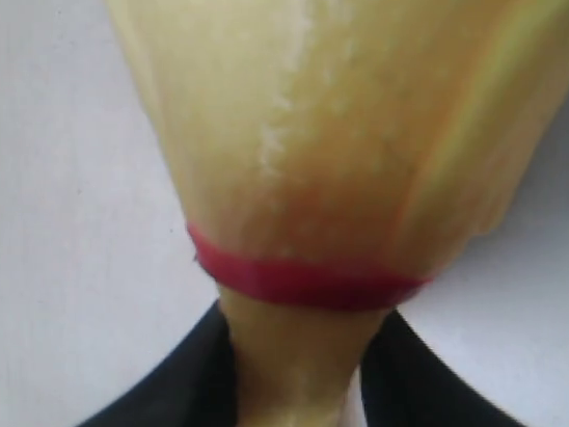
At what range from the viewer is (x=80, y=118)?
0.16m

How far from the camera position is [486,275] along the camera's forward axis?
0.424 feet

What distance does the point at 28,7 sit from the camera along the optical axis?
16.1 centimetres

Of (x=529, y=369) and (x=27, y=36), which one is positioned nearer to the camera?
(x=529, y=369)

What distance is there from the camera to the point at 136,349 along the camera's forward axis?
6.84 inches

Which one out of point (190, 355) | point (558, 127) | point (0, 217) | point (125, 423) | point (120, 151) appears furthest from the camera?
point (0, 217)

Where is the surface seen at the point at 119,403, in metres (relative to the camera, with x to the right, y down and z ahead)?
(-0.024, 0.028, 0.077)

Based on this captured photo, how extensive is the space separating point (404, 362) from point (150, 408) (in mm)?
43

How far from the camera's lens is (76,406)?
0.19 meters

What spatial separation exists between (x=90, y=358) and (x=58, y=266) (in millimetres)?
34

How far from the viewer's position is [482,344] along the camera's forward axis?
0.437 ft

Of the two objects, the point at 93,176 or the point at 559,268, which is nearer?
the point at 559,268

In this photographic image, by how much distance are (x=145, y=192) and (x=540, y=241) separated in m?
0.11

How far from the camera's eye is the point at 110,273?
171mm

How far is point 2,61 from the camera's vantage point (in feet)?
0.55

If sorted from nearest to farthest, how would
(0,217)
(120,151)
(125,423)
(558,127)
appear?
(125,423), (558,127), (120,151), (0,217)

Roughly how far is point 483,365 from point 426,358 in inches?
2.15

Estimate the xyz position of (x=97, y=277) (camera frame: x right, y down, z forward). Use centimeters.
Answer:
(-6.2, 2.1, 17.3)

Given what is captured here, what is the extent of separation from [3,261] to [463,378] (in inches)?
6.21

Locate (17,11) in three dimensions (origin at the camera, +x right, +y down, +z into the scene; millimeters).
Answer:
(-84, -63, 163)

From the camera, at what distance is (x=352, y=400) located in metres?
0.15

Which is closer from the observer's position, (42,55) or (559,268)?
(559,268)

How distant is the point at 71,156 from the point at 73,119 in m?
0.01
